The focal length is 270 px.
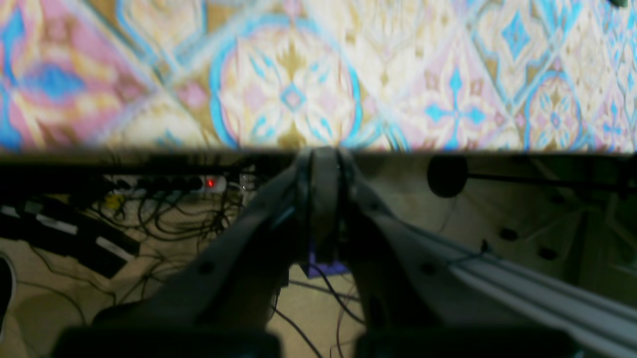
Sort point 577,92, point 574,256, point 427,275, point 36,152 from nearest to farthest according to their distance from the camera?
1. point 427,275
2. point 36,152
3. point 577,92
4. point 574,256

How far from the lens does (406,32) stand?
0.177 metres

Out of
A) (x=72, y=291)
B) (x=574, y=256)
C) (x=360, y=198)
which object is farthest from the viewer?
(x=574, y=256)

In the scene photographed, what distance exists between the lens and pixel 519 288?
0.581 feet

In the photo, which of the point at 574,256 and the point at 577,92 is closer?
the point at 577,92

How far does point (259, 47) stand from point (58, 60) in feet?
0.280

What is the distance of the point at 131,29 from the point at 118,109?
0.120 feet

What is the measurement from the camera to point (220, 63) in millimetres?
136

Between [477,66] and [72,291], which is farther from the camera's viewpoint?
[72,291]

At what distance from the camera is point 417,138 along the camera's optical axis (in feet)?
0.620

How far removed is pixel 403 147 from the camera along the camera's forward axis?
0.187 metres

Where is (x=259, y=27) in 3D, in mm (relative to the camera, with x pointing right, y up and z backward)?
(-34, 81, -141)

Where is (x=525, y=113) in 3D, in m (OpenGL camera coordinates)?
(0.174, 0.059, -0.231)

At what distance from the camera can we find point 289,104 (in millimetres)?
152

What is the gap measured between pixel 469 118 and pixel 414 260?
180mm

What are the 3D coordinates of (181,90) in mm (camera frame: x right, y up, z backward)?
(-69, 44, -130)

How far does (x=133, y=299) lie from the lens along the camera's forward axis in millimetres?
785

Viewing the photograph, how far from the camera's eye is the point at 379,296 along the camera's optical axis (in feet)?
0.254

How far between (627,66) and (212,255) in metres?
0.461

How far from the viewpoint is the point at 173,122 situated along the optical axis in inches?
5.14

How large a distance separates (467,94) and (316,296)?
39.08 inches

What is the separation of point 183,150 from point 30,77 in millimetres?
63
